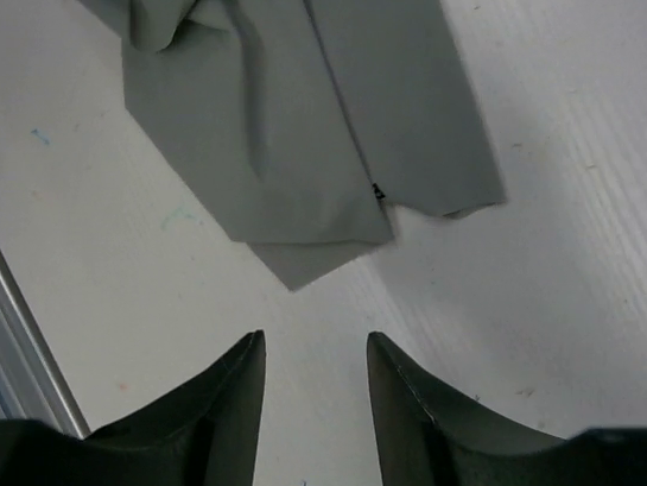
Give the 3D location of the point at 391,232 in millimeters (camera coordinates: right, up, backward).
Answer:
(30, 5, -206)

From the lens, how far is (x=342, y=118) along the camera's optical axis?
0.206 metres

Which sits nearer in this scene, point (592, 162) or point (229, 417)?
point (229, 417)

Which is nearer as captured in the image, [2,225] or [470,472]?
[470,472]

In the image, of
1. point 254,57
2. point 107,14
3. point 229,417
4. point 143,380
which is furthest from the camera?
point 143,380

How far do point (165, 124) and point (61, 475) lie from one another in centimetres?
22.7

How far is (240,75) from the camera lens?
22.3 centimetres

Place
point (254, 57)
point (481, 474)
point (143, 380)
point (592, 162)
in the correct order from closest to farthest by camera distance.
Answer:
point (481, 474), point (592, 162), point (254, 57), point (143, 380)

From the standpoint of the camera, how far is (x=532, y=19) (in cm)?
17.3

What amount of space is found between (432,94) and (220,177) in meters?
0.110

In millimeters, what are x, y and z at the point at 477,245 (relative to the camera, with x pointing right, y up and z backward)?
(64, -1, -193)

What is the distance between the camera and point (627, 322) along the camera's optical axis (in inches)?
6.92

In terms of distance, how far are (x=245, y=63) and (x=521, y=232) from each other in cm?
14.5

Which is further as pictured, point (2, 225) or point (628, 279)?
point (2, 225)

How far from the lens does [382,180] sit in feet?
0.669

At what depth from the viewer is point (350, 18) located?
19.9 cm

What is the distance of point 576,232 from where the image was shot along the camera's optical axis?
178 millimetres

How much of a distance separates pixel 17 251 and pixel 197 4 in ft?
0.666

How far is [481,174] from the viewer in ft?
0.618

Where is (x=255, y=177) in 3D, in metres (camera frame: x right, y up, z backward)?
(-0.033, 0.032, -0.228)

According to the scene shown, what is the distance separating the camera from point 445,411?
0.079m

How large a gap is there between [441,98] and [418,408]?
14.2 centimetres

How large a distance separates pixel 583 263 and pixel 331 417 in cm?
13.6
